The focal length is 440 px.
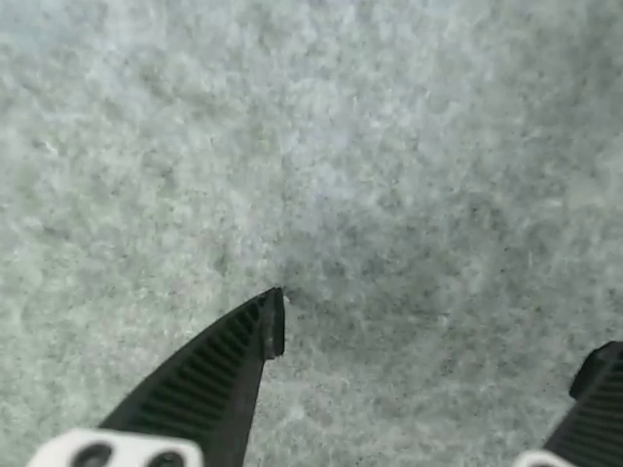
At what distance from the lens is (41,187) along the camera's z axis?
0.113m

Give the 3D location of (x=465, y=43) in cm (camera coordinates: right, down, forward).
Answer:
(3.5, -4.6, 10.7)

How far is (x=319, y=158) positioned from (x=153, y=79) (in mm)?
45

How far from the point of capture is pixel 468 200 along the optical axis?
0.388ft

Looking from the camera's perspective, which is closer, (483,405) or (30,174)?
(30,174)

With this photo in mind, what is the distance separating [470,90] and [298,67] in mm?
43

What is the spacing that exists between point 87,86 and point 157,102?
1.7 centimetres

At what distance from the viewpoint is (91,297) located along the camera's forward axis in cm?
12.2

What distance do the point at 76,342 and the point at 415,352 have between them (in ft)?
0.320

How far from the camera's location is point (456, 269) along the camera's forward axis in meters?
0.123

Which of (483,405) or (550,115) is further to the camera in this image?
(483,405)

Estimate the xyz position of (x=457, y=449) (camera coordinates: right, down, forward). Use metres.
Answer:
(0.044, 0.069, 0.140)

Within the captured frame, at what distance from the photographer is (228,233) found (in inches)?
4.65

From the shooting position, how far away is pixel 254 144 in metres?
0.112

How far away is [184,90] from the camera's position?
10.8 cm

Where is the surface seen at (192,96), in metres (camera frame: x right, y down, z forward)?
(-0.031, -0.034, 0.108)

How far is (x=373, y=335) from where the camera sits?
128 mm

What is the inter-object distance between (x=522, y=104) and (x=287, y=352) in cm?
9.2

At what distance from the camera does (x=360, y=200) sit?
11.7 cm

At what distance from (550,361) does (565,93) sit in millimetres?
77

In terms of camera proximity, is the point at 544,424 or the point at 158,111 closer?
the point at 158,111
